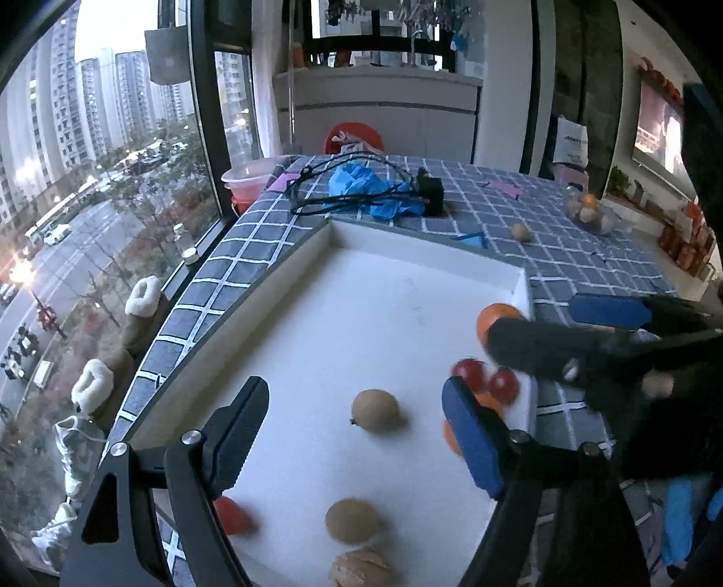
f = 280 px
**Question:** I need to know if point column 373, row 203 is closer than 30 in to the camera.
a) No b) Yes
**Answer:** b

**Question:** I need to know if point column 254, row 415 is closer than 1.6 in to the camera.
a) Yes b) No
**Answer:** b

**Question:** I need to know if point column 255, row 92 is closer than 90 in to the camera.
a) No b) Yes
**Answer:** b

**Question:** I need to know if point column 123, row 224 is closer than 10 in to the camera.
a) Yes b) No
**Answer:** b

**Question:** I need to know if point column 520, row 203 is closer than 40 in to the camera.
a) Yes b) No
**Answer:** a

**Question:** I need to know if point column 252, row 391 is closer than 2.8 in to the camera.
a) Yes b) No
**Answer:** b

